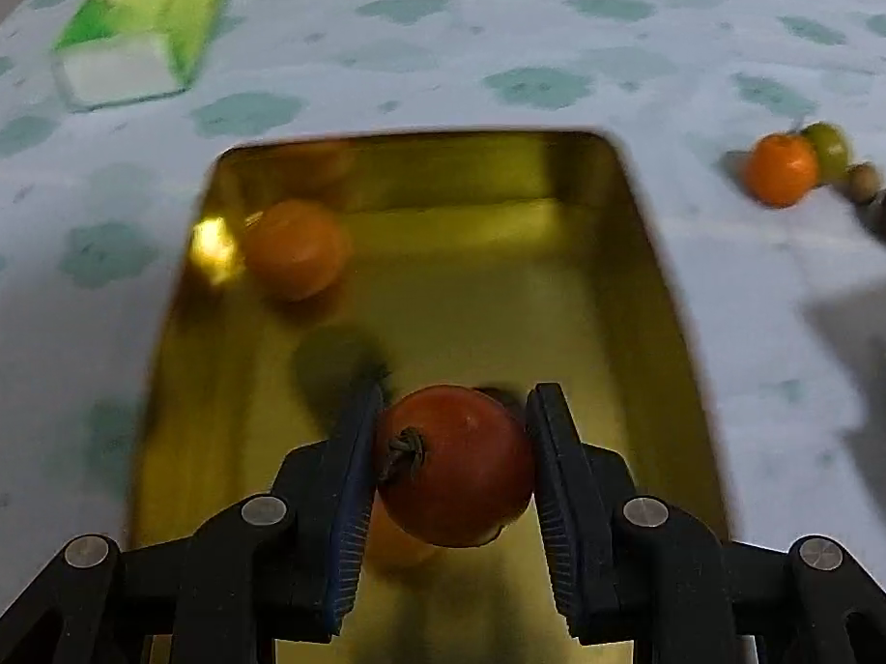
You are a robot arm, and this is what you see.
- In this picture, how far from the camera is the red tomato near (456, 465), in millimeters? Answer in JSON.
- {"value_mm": 96}
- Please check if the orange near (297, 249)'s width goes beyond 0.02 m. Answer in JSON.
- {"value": true}
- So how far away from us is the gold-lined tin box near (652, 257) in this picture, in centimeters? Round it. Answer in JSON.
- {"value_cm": 21}
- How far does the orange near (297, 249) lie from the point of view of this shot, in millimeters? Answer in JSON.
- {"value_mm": 235}
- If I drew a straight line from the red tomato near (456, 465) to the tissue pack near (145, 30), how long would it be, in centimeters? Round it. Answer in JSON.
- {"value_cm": 34}
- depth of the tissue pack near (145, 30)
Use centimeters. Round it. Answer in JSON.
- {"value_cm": 32}
